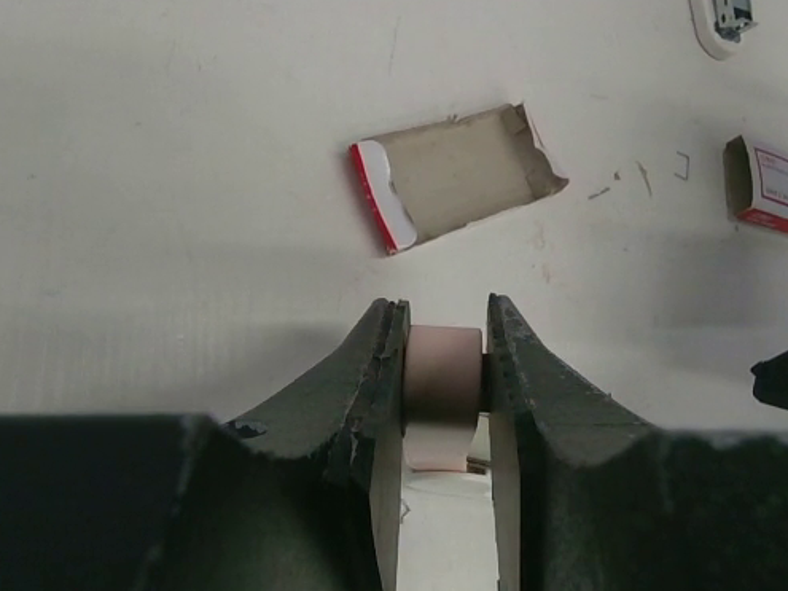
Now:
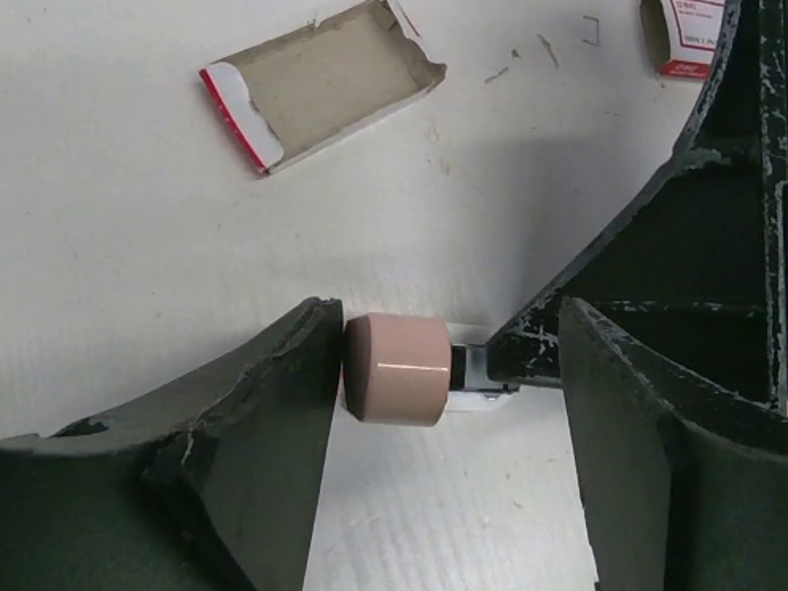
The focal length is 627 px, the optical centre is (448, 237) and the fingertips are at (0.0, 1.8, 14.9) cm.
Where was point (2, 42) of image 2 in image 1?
[172, 82]
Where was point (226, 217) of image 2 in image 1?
[348, 289]
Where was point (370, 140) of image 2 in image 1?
[484, 237]
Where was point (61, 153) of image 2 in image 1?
[208, 200]
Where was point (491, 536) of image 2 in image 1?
out of view
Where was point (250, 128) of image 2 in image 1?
[387, 208]
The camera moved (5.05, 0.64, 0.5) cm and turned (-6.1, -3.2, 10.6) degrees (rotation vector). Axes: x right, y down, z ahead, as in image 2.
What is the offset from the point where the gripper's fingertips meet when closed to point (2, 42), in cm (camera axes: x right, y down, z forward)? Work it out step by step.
In image 1: (172, 82)
Lens distortion: small
Without the rotation = (172, 82) rotated by (6.1, 3.2, -10.6) degrees = (176, 65)
Disparity in x = 176 - 2 = 174 px
Pixels from centre = 176 - 448 = -272 px
Depth = (focal length * move right - pixels from centre * move ahead) / disparity = (627 * 5.05 - (-272) * 0.5) / 174 = (3166.35 - (-136)) / 174 = 3302.35 / 174 = 19.0 cm
Right of the camera: about -13.7 cm
Down from the camera: about -6.0 cm
Offset = (right, down, depth) - fingertips = (-13.7, -6.0, 19.0) - (0.0, 1.8, 14.9) = (-13.7, -7.8, 4.1) cm
Between the fingers? no
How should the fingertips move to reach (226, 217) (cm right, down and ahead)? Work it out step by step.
In image 1: (348, 289)
Lens distortion: small
Without the rotation = (348, 289) rotated by (6.1, 3.2, -10.6) degrees = (389, 236)
Disparity in x = 389 - 226 = 163 px
Pixels from centre = 389 - 448 = -59 px
Depth = (focal length * move right - pixels from centre * move ahead) / disparity = (627 * 5.05 - (-59) * 0.5) / 163 = (3166.35 - (-29.5)) / 163 = 3195.85 / 163 = 19.6 cm
Right of the camera = (x - centre x) * depth / focal length = (226 - 448) * 19.6 / 627 = -6.9 cm
Down from the camera = (y - centre y) * depth / focal length = (217 - 237) * 19.6 / 627 = -0.6 cm
Offset = (right, down, depth) - fingertips = (-6.9, -0.6, 19.6) - (0.0, 1.8, 14.9) = (-6.9, -2.4, 4.7) cm
Between the fingers? no
